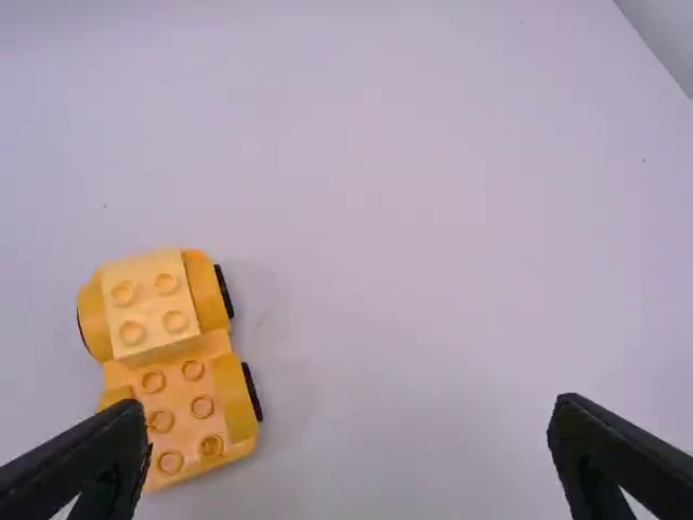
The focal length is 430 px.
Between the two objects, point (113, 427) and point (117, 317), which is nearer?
point (113, 427)

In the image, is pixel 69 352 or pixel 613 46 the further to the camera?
pixel 613 46

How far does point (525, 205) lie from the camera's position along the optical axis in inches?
10.52

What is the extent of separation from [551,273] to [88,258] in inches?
9.93

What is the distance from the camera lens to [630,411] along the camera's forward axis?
22.4 cm

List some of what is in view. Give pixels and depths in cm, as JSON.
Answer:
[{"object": "yellow car", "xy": [168, 380], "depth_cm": 17.2}, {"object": "small block", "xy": [149, 306], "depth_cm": 16.5}]

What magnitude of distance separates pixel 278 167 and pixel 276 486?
16.6 cm

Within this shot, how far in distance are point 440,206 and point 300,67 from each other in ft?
0.43

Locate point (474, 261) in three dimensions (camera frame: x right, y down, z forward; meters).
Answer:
(0.073, -0.002, 0.244)

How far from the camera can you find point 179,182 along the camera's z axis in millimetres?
232

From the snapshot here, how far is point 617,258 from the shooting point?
10.37 inches

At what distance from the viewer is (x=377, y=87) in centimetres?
28.6

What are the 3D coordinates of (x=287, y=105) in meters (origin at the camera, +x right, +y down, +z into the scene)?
(-0.038, -0.100, 0.266)

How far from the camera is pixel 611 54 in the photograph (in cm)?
34.7

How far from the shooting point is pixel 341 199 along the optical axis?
0.24m

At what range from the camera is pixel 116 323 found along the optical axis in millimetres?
160

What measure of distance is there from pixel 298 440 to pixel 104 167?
0.18 metres

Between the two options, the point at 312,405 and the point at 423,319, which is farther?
the point at 423,319
